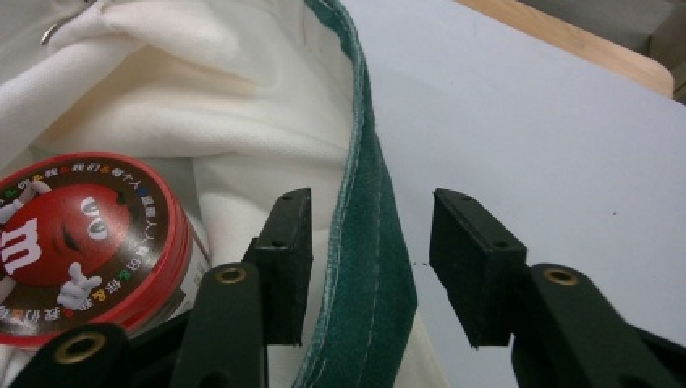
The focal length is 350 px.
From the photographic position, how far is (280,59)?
185mm

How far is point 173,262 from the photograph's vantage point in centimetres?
11.2

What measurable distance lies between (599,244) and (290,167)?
0.197 metres

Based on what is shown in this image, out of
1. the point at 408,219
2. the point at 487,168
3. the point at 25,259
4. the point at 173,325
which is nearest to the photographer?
the point at 173,325

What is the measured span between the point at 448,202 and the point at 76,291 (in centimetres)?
10.7

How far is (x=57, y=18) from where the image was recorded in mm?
155

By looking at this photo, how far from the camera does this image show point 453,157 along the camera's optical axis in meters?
0.240

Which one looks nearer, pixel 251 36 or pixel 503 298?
pixel 503 298

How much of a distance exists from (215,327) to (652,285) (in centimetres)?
26.0

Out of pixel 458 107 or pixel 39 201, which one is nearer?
pixel 39 201

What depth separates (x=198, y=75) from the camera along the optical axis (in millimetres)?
184

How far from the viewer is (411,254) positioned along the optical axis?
0.199m

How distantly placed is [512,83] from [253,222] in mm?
240

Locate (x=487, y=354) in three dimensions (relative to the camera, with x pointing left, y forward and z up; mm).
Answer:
(-74, 177, -82)

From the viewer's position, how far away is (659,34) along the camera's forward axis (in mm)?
1413

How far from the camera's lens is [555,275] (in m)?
0.069

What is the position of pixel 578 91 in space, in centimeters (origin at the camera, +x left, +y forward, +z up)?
(-19.9, 29.3, 8.6)

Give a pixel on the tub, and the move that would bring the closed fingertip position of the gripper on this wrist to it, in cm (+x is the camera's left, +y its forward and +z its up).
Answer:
(80, 235), offset (8.8, -0.7, -0.6)
